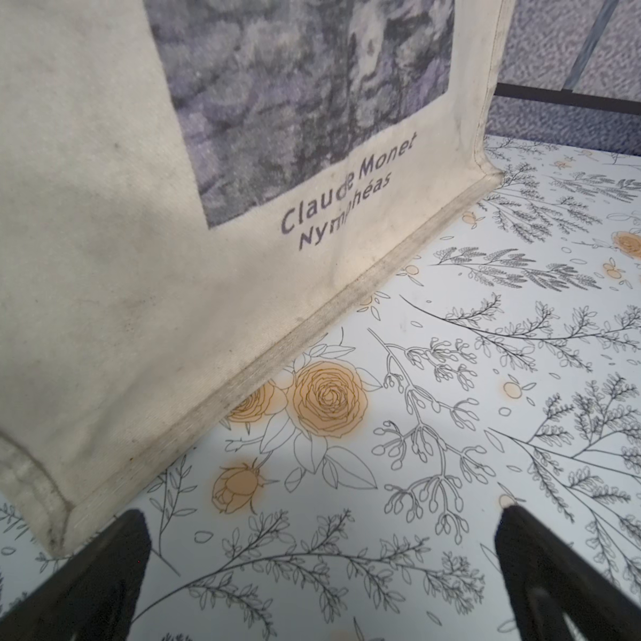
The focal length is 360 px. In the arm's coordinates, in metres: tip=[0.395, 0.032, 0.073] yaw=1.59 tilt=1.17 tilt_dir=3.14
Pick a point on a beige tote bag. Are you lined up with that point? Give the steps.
Beige tote bag: at (22, 250)
Spot straight below the gripper: (311, 559)
Offset right in the picture: about -0.077 m
Offset up in the picture: about 0.046 m
Picture right, in the arm's axes = (cos(yaw), sin(yaw)) = (cos(1.59), sin(1.59)) = (-0.019, 1.000)
Picture up, in the arm's axes = (-sin(yaw), cos(yaw)) = (-1.000, -0.019)
Move = offset right * picture right + offset up * picture up = -0.077 * (-0.019, 1.000) + 0.046 * (-1.000, -0.019) = (-0.045, -0.078) m
Target = tip + move = (0.395, 0.032) + (-0.045, -0.078) = (0.350, -0.046) m
Distance to move = sqrt((-0.045)^2 + (-0.078)^2) = 0.090 m
Lined up (within 0.02 m)? 0.090 >= 0.02, so no
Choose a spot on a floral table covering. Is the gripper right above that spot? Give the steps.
Floral table covering: at (578, 389)
Spot straight below the gripper: (311, 559)
Offset right in the picture: about 0.140 m
Offset up in the picture: about 0.072 m
Picture right, in the arm's axes = (cos(yaw), sin(yaw)) = (cos(1.59), sin(1.59)) = (-0.019, 1.000)
Picture up, in the arm's axes = (-sin(yaw), cos(yaw)) = (-1.000, -0.019)
Move = offset right * picture right + offset up * picture up = 0.140 * (-0.019, 1.000) + 0.072 * (-1.000, -0.019) = (-0.075, 0.139) m
Target = tip + move = (0.395, 0.032) + (-0.075, 0.139) = (0.320, 0.171) m
Distance to move = sqrt((-0.075)^2 + 0.139^2) = 0.158 m
Lined up (within 0.02 m)? 0.158 >= 0.02, so no
